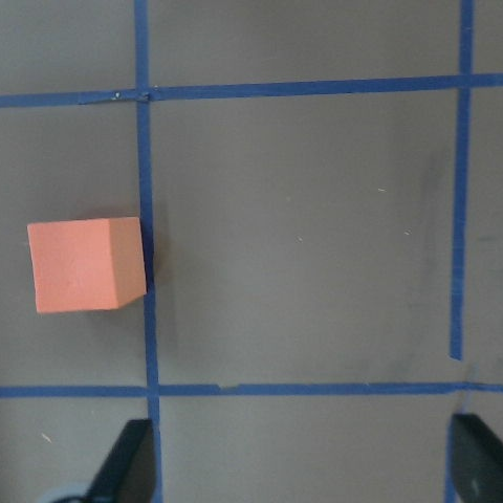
Q: By how much, and which way, is the orange block off to the side of the gripper in inches? Roughly is fine.
A: left: 5
Q: how far ahead along the gripper direction is the orange block
(Unit: inches) Roughly is fine. Number only.
A: 7
